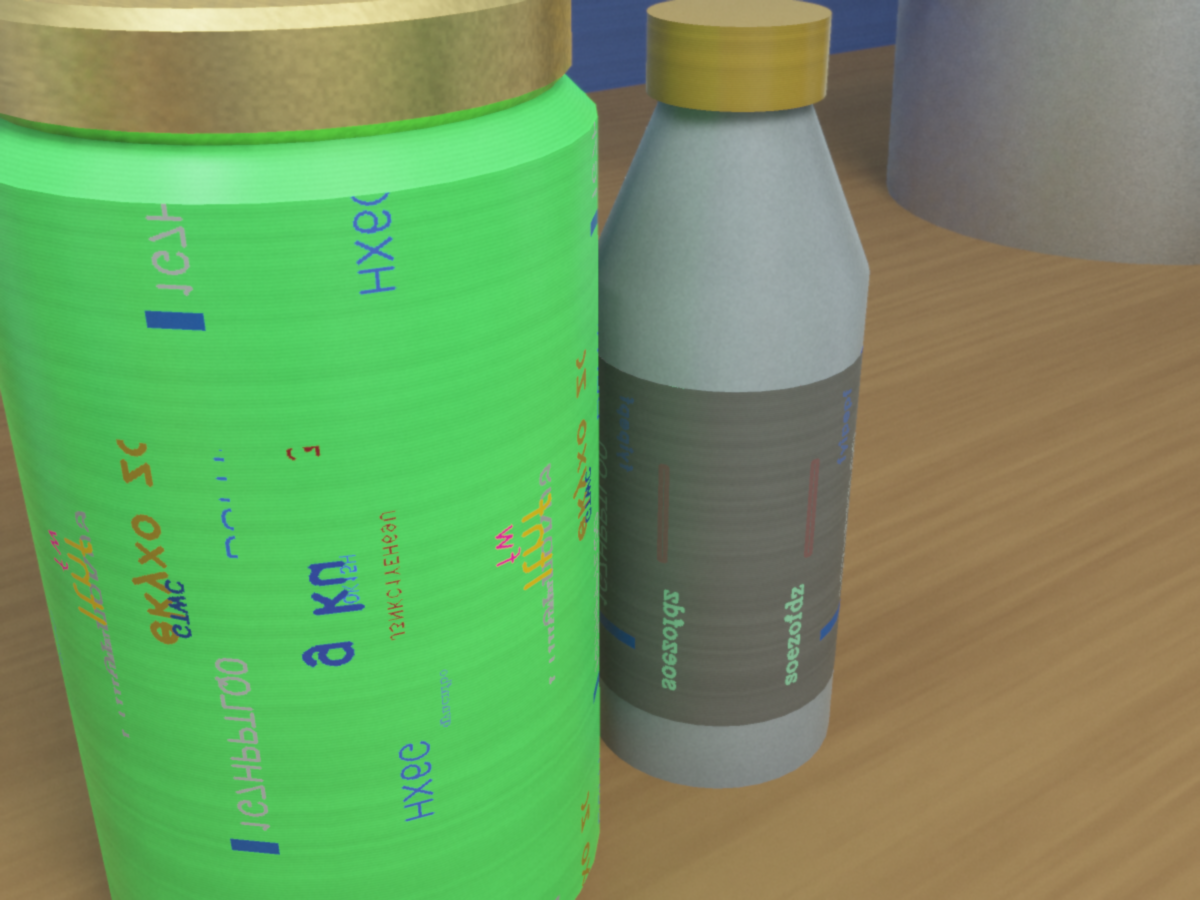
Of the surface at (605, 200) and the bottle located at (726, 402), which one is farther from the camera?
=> The surface at (605, 200)
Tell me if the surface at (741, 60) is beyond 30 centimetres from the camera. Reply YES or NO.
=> NO
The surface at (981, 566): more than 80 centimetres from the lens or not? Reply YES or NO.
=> NO
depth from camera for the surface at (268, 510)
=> About 16.9 centimetres
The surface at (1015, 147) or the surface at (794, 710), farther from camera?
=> The surface at (1015, 147)
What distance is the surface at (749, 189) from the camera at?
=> About 21.9 centimetres
